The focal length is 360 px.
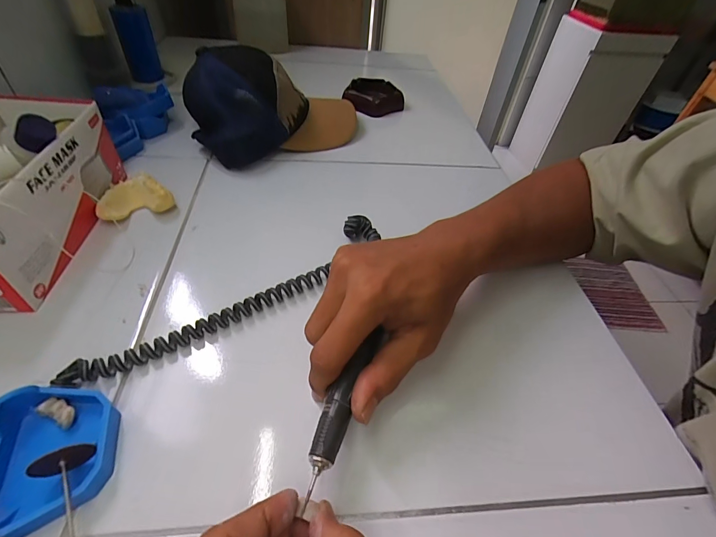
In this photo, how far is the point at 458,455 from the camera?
24.3 centimetres

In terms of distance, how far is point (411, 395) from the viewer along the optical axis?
266mm

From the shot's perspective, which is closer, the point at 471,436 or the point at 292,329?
the point at 471,436

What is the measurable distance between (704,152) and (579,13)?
2.33m

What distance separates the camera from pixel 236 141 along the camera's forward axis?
446 millimetres

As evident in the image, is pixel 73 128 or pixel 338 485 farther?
pixel 73 128

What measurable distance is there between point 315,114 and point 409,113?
0.558 ft

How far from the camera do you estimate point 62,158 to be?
0.32 meters

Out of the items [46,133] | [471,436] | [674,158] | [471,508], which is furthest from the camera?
[46,133]

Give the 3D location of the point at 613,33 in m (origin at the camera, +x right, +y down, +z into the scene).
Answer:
(1.172, -1.080, 1.657)

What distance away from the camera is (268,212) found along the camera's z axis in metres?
0.57

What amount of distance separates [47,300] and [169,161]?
241mm

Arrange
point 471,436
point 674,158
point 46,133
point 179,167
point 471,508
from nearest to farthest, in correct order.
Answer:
point 471,508
point 471,436
point 674,158
point 46,133
point 179,167

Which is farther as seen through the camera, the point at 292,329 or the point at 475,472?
the point at 292,329

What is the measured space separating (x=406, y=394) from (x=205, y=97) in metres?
0.41

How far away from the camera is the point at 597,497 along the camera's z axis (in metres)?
0.23

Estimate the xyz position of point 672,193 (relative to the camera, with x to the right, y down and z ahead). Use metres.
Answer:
(0.231, -0.055, 0.265)

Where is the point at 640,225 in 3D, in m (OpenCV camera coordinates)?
(0.233, -0.035, 0.297)

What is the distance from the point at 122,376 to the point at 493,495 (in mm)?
265

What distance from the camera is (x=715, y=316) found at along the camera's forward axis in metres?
0.27

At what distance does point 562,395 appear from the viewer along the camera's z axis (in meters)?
0.28

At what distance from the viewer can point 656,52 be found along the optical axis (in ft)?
5.88

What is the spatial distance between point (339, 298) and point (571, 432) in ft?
0.64
